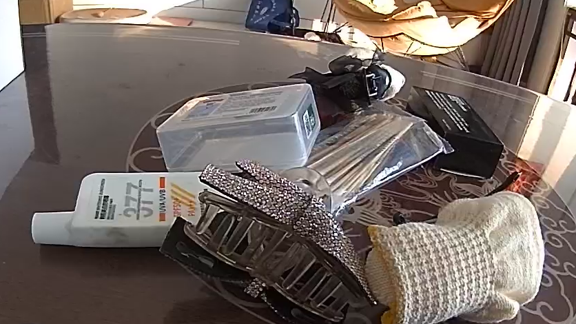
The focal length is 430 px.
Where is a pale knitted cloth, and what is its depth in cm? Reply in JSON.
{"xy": [474, 265], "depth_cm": 15.3}
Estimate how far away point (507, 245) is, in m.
0.159
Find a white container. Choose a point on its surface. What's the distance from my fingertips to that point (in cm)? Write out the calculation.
Where the fingertips would meet: at (228, 318), depth ~ 13.1 cm
White container: at (271, 125), depth ~ 23.1 cm
Forward = object depth - fingertip depth = 23.1 - 13.1 = 10.0 cm
Right of the fingertips ~ 2.4 cm
Down from the fingertips ~ -8.0 cm
Straight-line distance = sqrt(forward**2 + right**2 + down**2) = sqrt(10.0**2 + 2.4**2 + (-8.0)**2) = 13.0 cm
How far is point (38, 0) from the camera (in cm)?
232.4
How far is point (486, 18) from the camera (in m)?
1.650
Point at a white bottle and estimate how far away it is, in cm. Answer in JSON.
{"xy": [118, 209], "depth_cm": 20.3}
